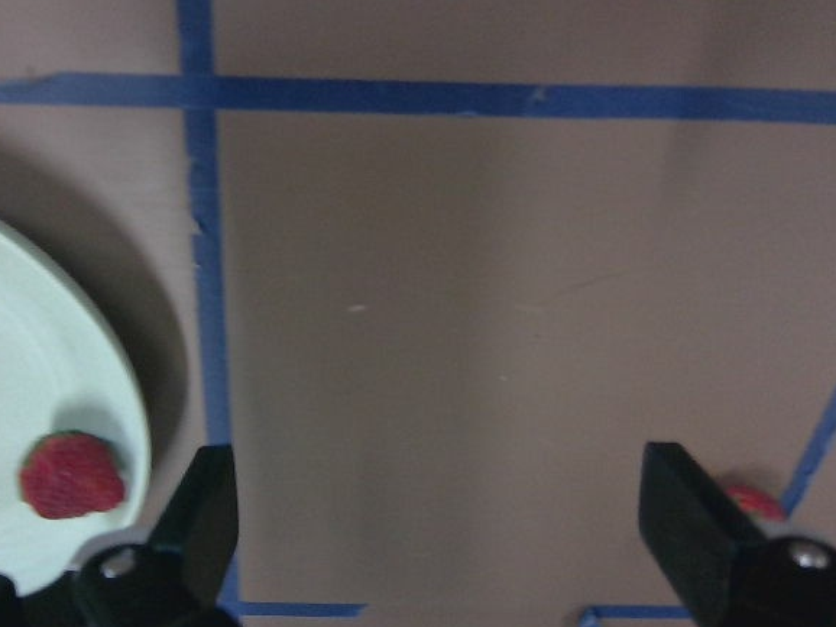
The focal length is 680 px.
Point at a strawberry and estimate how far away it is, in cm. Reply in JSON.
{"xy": [68, 477], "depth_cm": 23.4}
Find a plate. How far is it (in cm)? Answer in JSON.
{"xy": [18, 358], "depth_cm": 23.3}
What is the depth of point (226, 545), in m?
0.136
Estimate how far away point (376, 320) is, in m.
0.236
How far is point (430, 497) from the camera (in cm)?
27.8
